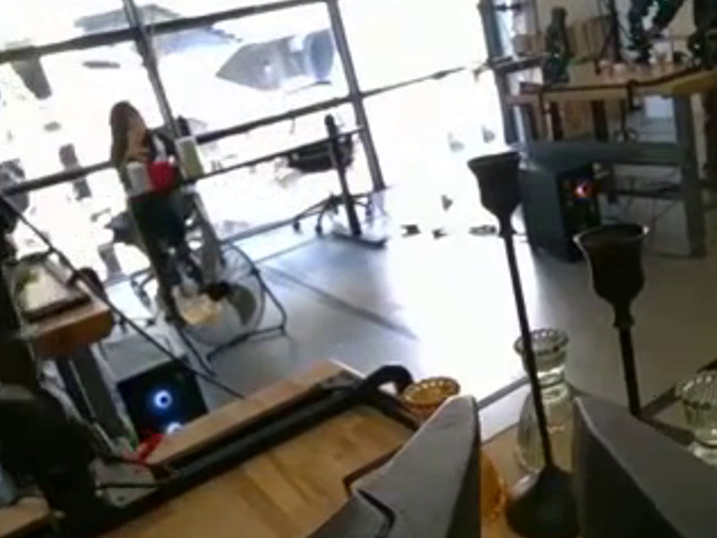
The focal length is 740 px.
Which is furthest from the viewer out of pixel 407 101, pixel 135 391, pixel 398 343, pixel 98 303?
pixel 407 101

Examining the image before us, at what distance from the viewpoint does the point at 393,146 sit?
17.411 ft

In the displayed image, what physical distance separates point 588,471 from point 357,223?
5221 mm

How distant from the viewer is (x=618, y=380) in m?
2.503

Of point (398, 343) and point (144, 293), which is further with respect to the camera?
point (144, 293)

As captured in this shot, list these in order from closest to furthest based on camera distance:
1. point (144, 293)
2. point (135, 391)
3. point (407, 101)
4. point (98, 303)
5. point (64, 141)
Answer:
point (98, 303) < point (135, 391) < point (144, 293) < point (64, 141) < point (407, 101)

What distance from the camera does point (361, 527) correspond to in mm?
67

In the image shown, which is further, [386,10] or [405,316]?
[386,10]

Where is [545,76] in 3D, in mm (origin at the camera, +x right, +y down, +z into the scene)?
(1059, -1084, 4072)

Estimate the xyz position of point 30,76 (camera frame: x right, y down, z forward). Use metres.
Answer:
(-1.878, -1.117, 4.666)

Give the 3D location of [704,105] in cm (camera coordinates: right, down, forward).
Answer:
(167.1, -79.5, 337.8)

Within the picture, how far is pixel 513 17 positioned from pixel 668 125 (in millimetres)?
1670

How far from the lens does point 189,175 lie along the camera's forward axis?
4495mm

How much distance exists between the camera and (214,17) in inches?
193.97

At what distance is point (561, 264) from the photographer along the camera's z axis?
3735 mm

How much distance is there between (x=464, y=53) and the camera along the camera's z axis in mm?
5380

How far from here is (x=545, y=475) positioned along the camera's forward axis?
45.8 cm

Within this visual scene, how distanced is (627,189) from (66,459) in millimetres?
3363

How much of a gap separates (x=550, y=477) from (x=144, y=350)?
2459mm

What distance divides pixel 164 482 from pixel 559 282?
113.12 inches

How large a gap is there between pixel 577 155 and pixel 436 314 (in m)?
1.122

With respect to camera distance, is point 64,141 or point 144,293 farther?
point 64,141

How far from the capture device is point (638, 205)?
372.8 cm
